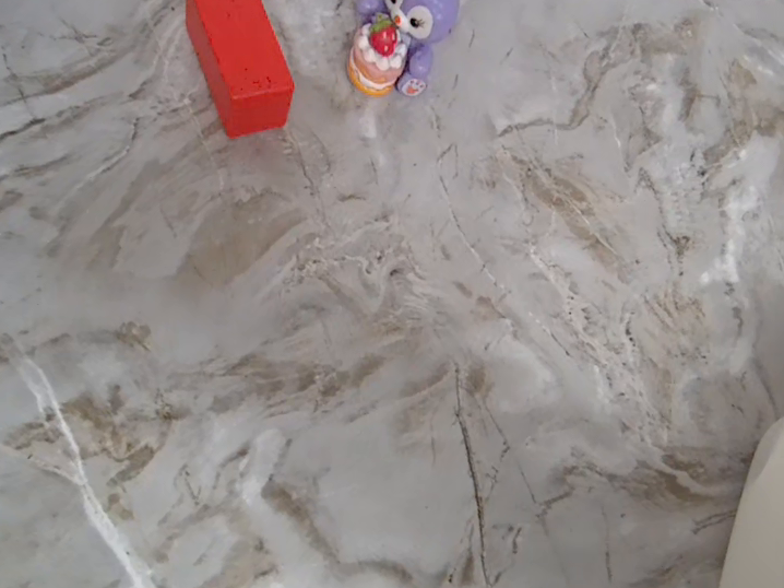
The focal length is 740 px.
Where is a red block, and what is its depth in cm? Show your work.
Location: (227, 19)
Edges: (201, 65), (276, 37)
Span in pixels = sqrt((276 - 201)^2 + (65 - 37)^2) = 80 px
Real span ≈ 3.4 cm
Distance = focal length * real span / span in pixels = 740 * 3.4 / 80 = 31.4 cm
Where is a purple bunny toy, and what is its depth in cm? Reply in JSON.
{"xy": [408, 13], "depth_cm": 32.2}
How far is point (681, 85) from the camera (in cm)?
40.5
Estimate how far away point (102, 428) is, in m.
0.283
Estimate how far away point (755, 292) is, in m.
0.381
